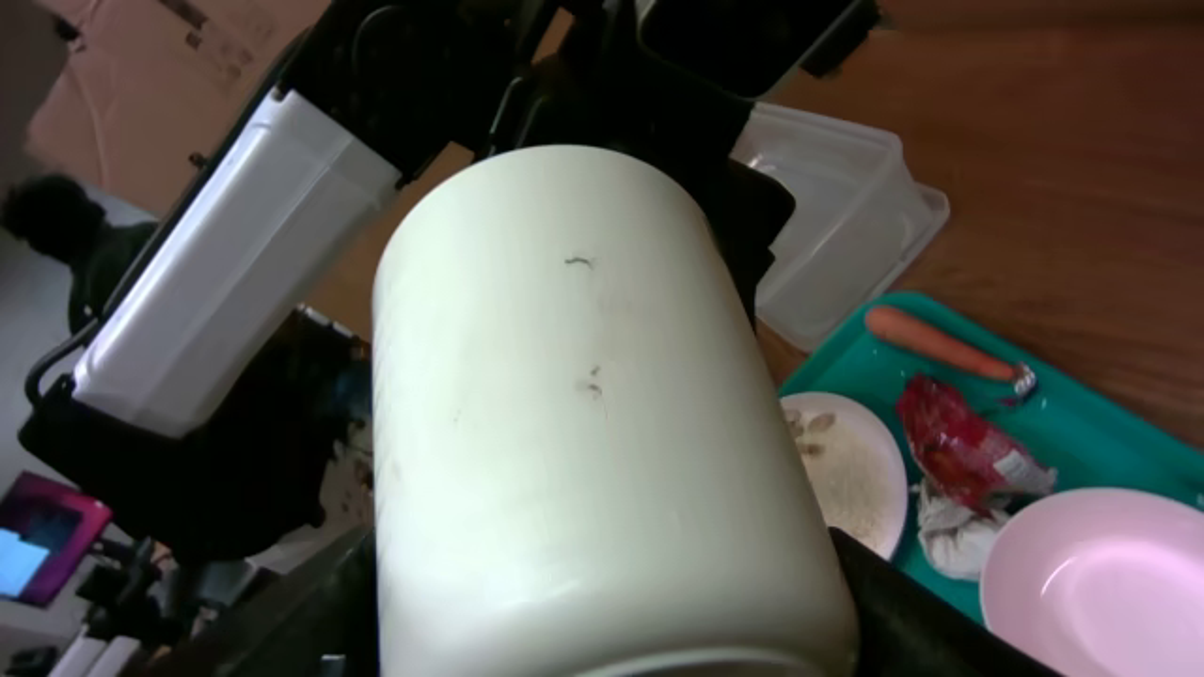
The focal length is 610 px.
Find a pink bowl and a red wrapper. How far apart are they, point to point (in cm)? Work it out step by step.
Pink bowl: at (1093, 572), depth ≈ 34.2 cm
Red wrapper: at (975, 461), depth ≈ 40.6 cm
Difference in the image plane ≈ 5.7 cm
Depth difference = 40.6 - 34.2 = 6.4 cm
Straight-line distance = √(difference in the image plane² + depth difference²) = √(5.7² + 6.4²) = 8.6 cm
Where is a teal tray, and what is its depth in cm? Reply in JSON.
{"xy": [1105, 450], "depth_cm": 37.2}
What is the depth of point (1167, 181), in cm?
43.1
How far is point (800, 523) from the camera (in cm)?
7.8
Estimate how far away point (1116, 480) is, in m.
0.360
